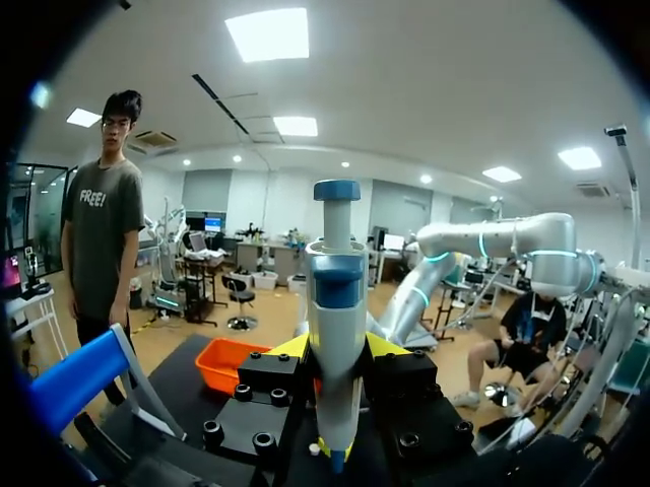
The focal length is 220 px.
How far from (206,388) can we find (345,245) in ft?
2.019

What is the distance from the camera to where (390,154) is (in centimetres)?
353.6

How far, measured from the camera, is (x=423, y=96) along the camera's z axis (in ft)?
5.280

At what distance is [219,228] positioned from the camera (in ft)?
16.484

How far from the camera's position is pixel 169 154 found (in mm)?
3088

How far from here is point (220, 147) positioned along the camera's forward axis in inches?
129.65

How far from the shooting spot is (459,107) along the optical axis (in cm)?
158.3

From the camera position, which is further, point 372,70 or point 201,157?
point 201,157

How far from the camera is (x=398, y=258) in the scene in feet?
16.732

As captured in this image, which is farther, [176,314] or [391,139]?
[391,139]

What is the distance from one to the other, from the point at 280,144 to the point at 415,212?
379.2 centimetres

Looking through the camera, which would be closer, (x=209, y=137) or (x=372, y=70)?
(x=372, y=70)

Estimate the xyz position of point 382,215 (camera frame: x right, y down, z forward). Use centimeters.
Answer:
(119.0, -97.3, 536.6)

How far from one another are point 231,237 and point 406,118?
4.283m

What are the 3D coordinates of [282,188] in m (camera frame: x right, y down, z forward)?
(-1.285, -1.596, 4.979)

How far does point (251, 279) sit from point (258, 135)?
2.484 meters

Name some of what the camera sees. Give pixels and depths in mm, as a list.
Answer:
- pipette (335,336): 86 mm

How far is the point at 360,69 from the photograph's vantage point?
1367mm
